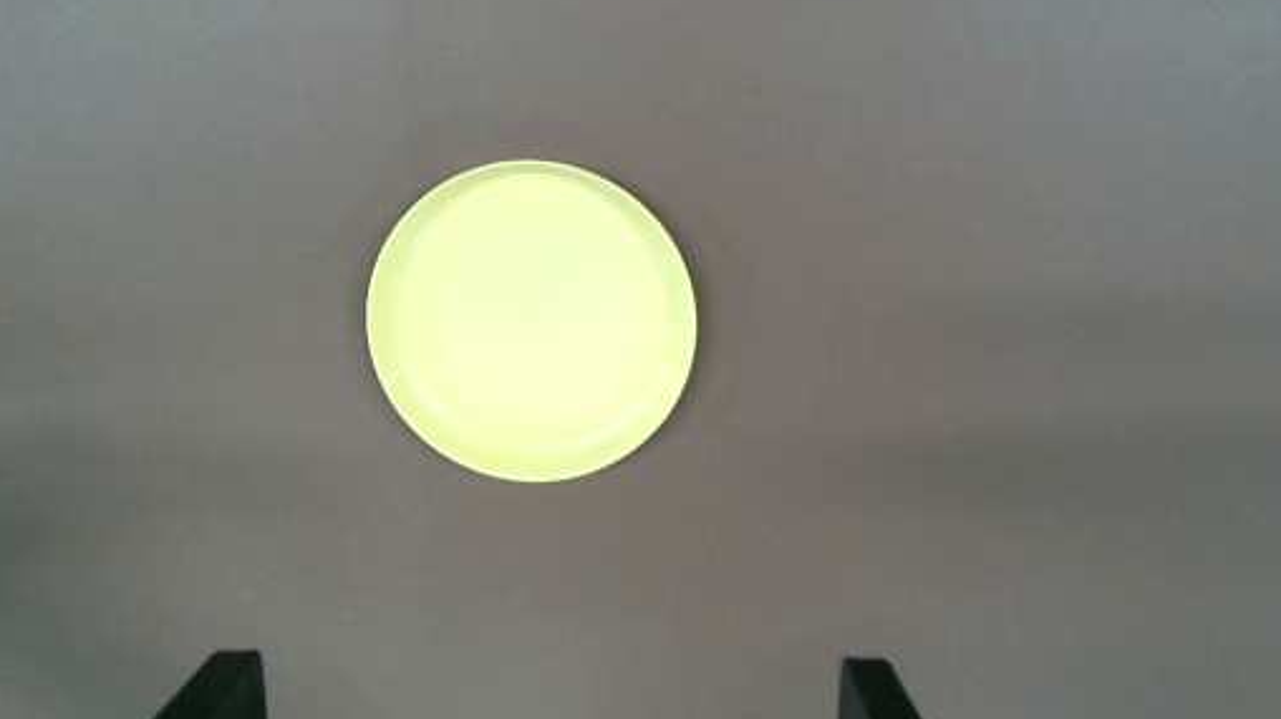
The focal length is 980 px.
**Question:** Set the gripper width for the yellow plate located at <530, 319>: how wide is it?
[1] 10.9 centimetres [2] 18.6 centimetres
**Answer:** [2]

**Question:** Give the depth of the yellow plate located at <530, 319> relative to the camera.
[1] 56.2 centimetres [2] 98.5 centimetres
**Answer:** [1]

